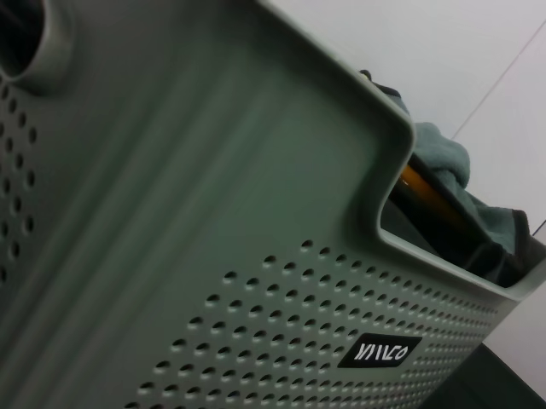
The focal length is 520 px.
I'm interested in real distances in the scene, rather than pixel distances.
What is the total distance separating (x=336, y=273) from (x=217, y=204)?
68mm

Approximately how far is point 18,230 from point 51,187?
0.071 ft

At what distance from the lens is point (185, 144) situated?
144 mm

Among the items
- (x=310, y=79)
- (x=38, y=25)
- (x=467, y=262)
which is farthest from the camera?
(x=467, y=262)

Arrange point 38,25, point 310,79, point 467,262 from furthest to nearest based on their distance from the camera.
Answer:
point 467,262 → point 38,25 → point 310,79

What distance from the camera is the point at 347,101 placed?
0.501 feet

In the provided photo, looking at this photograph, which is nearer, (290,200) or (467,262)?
(290,200)

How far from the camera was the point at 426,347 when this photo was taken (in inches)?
11.26

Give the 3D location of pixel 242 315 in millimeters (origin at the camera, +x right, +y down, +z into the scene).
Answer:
(-9, 40, 189)

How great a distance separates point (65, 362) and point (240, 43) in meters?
0.11

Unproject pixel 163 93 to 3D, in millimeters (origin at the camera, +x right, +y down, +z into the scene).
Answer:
(-28, -31, 142)

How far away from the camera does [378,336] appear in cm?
24.6

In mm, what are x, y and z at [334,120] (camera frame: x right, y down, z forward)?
(20, -26, 154)

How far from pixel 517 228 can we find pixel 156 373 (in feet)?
0.89

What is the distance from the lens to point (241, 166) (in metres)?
0.15

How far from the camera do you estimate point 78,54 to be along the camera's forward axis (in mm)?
162

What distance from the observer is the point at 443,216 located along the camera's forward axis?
12.49 inches

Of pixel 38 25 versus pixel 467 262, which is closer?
pixel 38 25

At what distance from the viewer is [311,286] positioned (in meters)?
0.20

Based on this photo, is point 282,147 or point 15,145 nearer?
point 282,147

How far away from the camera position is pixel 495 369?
0.84 meters

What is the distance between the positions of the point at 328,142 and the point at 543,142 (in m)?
0.67

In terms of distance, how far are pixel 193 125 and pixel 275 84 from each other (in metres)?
0.03
